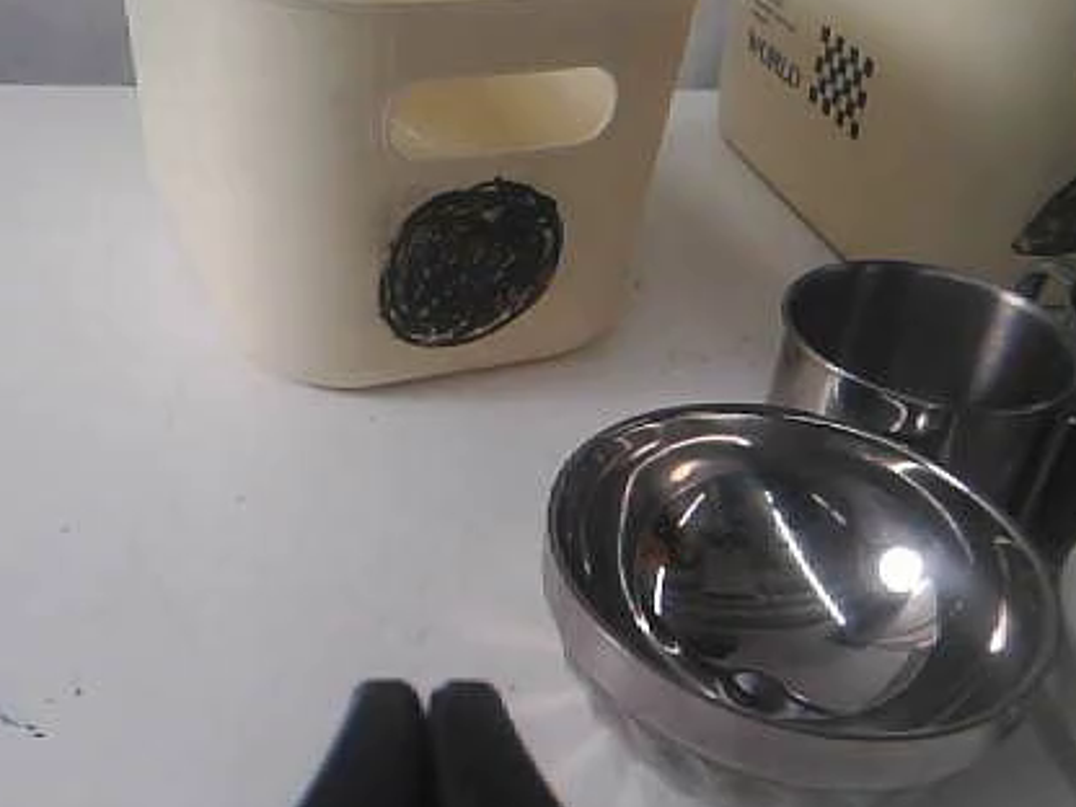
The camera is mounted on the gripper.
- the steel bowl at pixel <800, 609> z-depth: 31.1 centimetres
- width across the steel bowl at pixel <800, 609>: 11.3 centimetres
